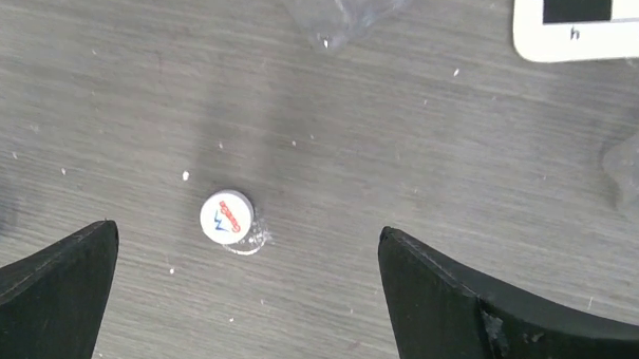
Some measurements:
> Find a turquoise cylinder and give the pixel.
no turquoise cylinder in view
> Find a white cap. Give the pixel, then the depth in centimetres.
(226, 218), 27.4 cm
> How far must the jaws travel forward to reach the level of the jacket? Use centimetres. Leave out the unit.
not found
